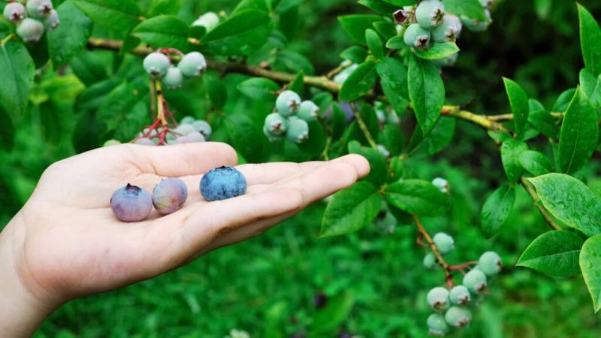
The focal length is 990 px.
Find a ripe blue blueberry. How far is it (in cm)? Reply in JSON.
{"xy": [222, 184], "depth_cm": 46.1}
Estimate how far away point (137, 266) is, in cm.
43.0
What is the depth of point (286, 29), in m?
0.585
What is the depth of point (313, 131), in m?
0.521
